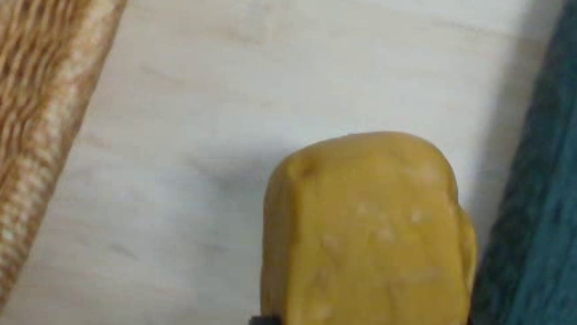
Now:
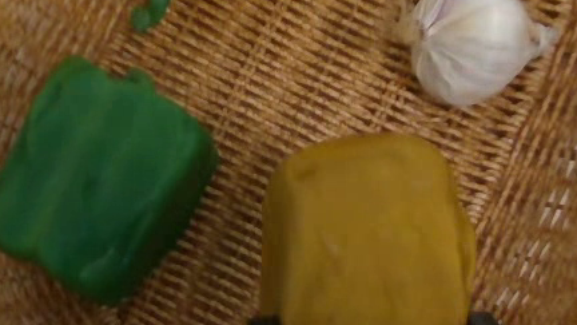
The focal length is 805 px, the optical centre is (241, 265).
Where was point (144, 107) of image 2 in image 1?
out of view
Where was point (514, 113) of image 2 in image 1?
out of view
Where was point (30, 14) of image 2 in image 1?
out of view
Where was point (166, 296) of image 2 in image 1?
out of view
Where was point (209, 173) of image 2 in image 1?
out of view
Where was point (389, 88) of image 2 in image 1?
out of view
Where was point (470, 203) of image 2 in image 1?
out of view
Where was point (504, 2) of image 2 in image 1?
out of view
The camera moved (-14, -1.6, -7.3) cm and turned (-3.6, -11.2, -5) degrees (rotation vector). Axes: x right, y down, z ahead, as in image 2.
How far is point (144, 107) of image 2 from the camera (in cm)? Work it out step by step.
In image 1: out of view, so can't triangulate
Estimated depth ≈ 27.8 cm
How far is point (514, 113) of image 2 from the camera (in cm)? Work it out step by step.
In image 1: out of view, so can't triangulate
Estimated depth ≈ 33.0 cm
